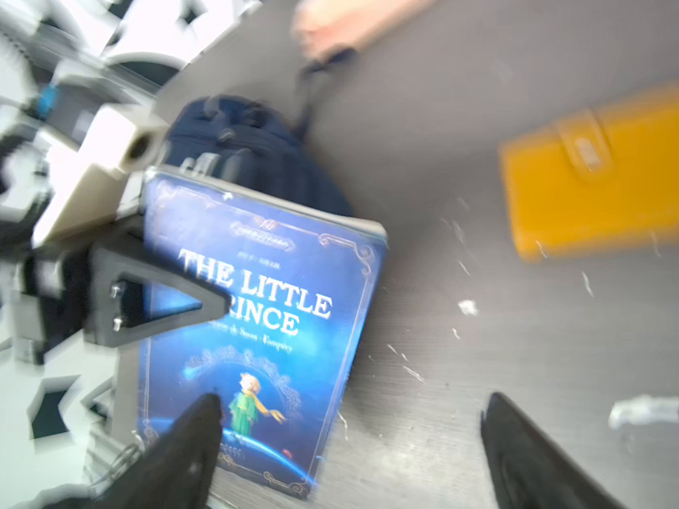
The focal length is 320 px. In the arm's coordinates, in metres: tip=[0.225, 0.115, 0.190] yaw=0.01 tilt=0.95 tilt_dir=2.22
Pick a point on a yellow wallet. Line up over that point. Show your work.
Yellow wallet: pixel (611, 183)
Where the gripper would land: (517, 346)
Offset right in the picture ≈ 0.068 m
Offset up in the picture ≈ 0.093 m
Picture right, in the arm's axes = (cos(yaw), sin(yaw)) = (cos(0.01), sin(0.01)) = (1.000, 0.010)
Picture up, in the arm's axes = (-sin(yaw), cos(yaw)) = (-0.010, 1.000)
Move = offset right * picture right + offset up * picture up = 0.068 * (1.000, 0.010) + 0.093 * (-0.010, 1.000) = (0.067, 0.094) m
New position = tip + move = (0.225, 0.115) + (0.067, 0.094) = (0.292, 0.209) m
Length of the move = sqrt(0.067^2 + 0.094^2) = 0.115 m
Lined up before moving (within 0.02 m)? 0.115 >= 0.02, so no
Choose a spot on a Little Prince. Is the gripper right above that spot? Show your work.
Little Prince: pixel (263, 332)
Where the gripper would land: (517, 346)
Offset right in the picture ≈ -0.110 m
Offset up in the picture ≈ 0.012 m
Picture right, in the arm's axes = (cos(yaw), sin(yaw)) = (cos(0.01), sin(0.01)) = (1.000, 0.010)
Picture up, in the arm's axes = (-sin(yaw), cos(yaw)) = (-0.010, 1.000)
Move = offset right * picture right + offset up * picture up = -0.110 * (1.000, 0.010) + 0.012 * (-0.010, 1.000) = (-0.110, 0.011) m
New position = tip + move = (0.225, 0.115) + (-0.110, 0.011) = (0.115, 0.126) m
Length of the move = sqrt((-0.110)^2 + 0.011^2) = 0.111 m
Lined up (within 0.02 m)? 0.111 >= 0.02, so no
